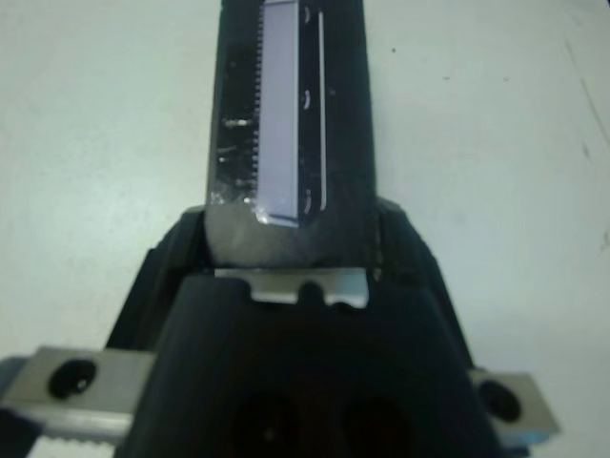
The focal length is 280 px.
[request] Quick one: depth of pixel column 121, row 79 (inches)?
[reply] 4.7
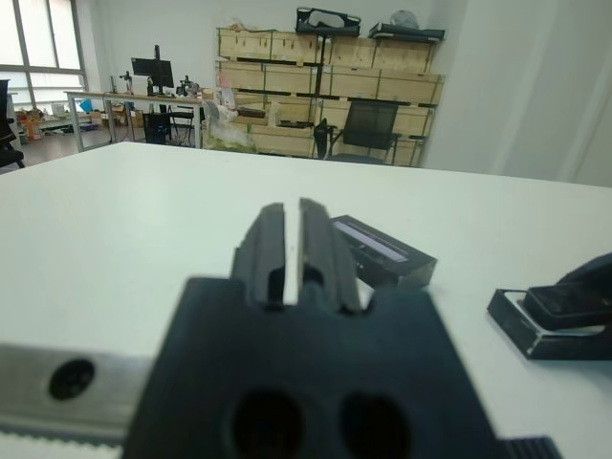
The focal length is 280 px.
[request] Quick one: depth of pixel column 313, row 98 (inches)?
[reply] 109.5
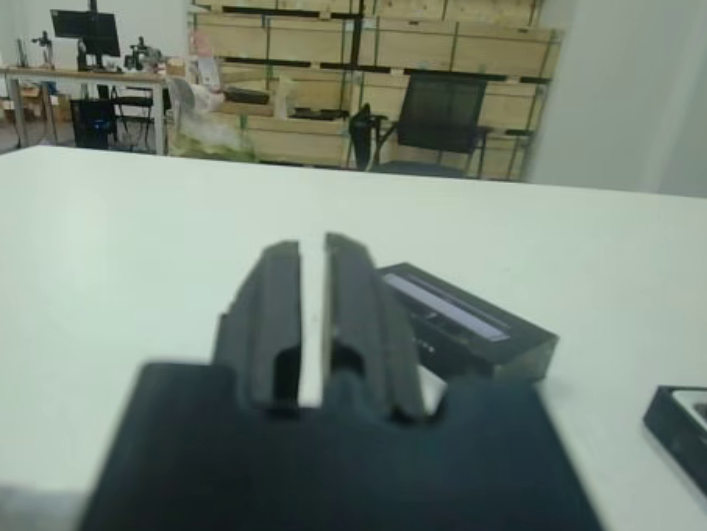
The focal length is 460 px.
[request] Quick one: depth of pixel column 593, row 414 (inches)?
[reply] 8.6
